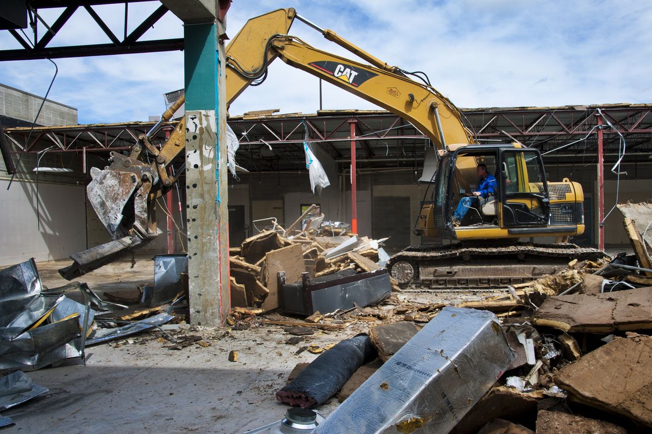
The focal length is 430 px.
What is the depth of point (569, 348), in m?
3.381
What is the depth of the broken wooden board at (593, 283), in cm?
459.4
